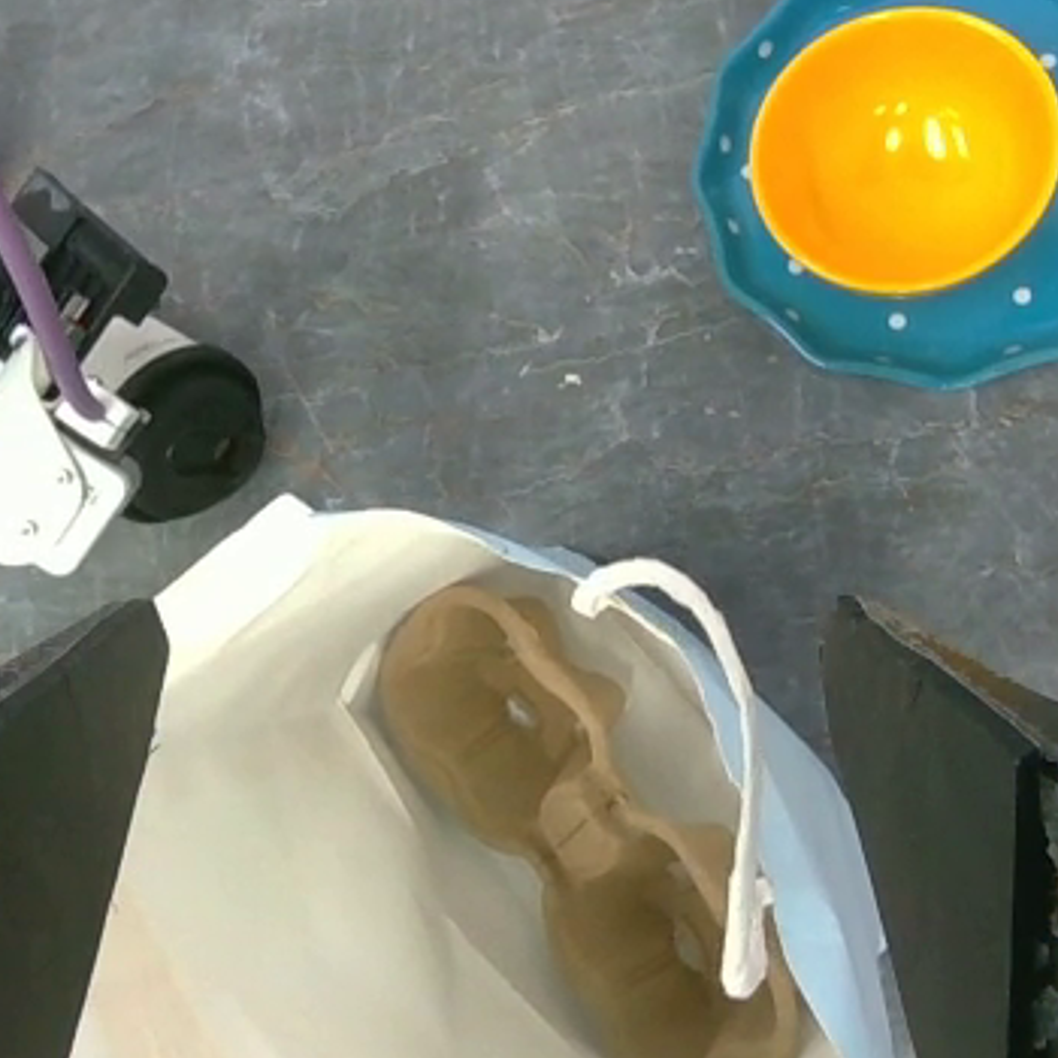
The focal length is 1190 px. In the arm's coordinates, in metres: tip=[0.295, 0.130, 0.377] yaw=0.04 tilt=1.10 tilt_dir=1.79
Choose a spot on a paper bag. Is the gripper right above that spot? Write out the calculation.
Paper bag: pixel (334, 1002)
Going straight down, the gripper lands at: (792, 676)
Gap right in the image ≈ -0.133 m
Gap up in the image ≈ -0.103 m
Image right, in the arm's axes = (cos(yaw), sin(yaw)) = (cos(0.04), sin(0.04)) = (0.999, 0.040)
Image up, in the arm's axes = (-sin(yaw), cos(yaw)) = (-0.040, 0.999)
Move = gap right · image right + gap up · image up = -0.133 · (0.999, 0.040) + (-0.103) · (-0.040, 0.999) = (-0.129, -0.108) m
Goal = tip + move = (0.295, 0.130) + (-0.129, -0.108) = (0.166, 0.022) m
Length of the move = √((-0.129)² + (-0.108)²) = 0.168 m
Lined up (within 0.02 m)? 0.168 ≥ 0.02, so no
